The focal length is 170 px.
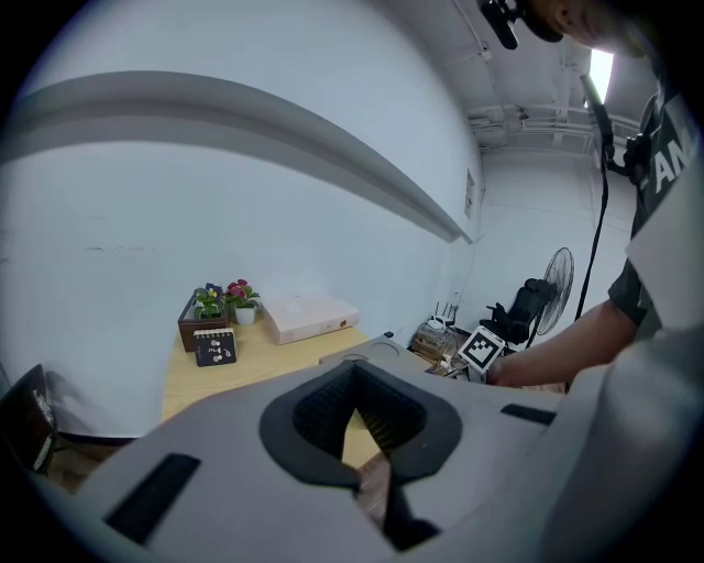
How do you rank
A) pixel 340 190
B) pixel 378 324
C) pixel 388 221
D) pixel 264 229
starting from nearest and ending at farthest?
pixel 264 229 < pixel 340 190 < pixel 388 221 < pixel 378 324

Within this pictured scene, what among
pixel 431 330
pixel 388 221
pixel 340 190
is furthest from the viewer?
pixel 431 330

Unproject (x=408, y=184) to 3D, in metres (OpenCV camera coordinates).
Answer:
(0.329, -0.575, 0.872)

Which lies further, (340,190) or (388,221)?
(388,221)

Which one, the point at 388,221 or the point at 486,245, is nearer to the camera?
the point at 388,221

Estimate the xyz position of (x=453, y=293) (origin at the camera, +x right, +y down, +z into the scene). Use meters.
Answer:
(1.508, 0.175, 2.260)

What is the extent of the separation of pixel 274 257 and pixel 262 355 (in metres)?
0.372

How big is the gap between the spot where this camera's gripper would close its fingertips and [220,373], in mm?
401

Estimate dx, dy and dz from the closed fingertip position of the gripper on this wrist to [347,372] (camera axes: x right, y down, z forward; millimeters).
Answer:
(-12, 2, -16)

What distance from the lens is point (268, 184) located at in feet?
1.723

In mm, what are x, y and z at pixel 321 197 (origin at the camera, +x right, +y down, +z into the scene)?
(-137, -371, 680)

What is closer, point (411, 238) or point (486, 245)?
point (411, 238)

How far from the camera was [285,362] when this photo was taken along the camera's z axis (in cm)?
39.5

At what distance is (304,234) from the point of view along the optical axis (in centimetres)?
67.4

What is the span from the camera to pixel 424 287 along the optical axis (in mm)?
1599

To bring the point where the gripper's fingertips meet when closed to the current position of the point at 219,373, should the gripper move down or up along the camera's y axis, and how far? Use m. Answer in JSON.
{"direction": "down", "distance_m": 0.162}

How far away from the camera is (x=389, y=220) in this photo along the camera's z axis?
1.016 metres

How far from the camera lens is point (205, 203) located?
1.329 ft

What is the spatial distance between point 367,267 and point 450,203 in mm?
992

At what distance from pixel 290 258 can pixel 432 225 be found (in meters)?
1.357

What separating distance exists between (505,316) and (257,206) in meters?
2.634

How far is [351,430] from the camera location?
0.247m

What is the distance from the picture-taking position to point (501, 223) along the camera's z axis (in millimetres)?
1865

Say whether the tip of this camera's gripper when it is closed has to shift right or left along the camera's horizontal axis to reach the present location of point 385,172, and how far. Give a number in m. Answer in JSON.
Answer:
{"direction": "right", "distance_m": 0.164}

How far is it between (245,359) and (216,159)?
0.630 meters

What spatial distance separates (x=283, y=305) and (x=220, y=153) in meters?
0.587

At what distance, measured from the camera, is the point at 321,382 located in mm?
79
